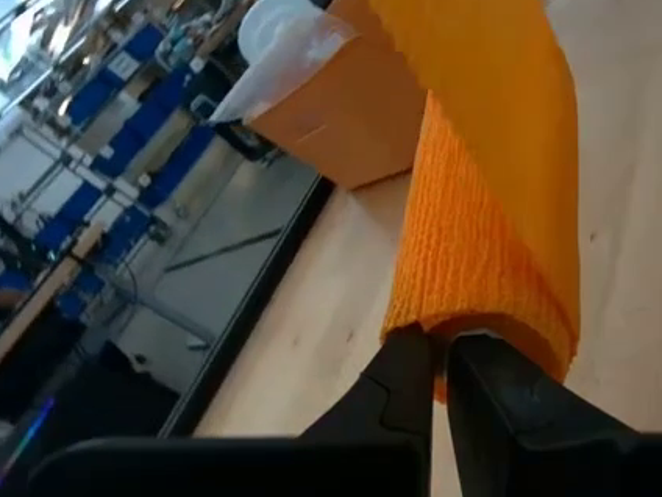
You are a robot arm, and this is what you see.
(1) the depth at point (339, 188), in inches?
Solution: Roughly 21.6 inches from the viewpoint.
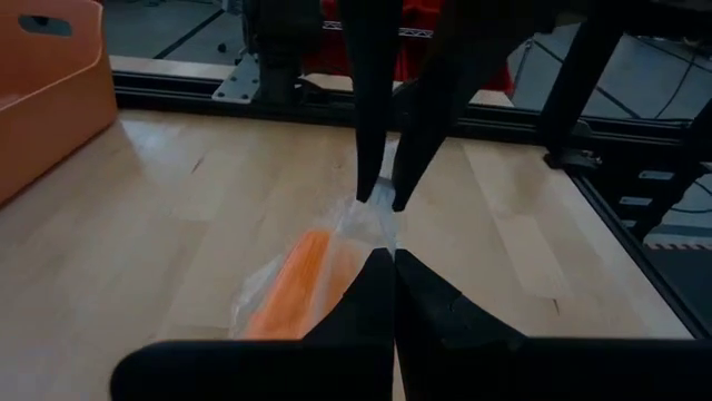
(2) the depth at point (453, 197), in inches?
Solution: Roughly 14.7 inches from the viewpoint.
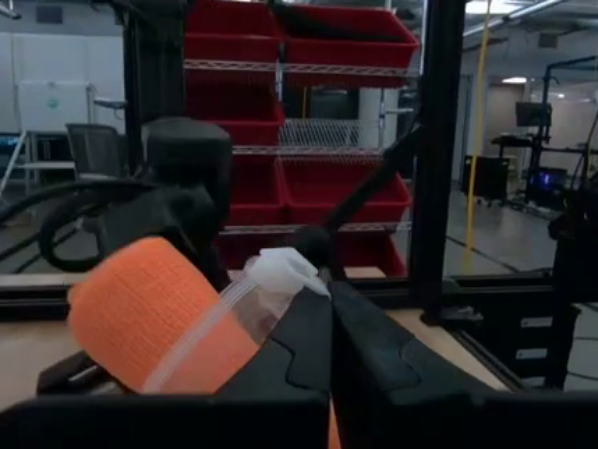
(3) the depth at point (101, 135), in inches?
Solution: Roughly 116.1 inches from the viewpoint.
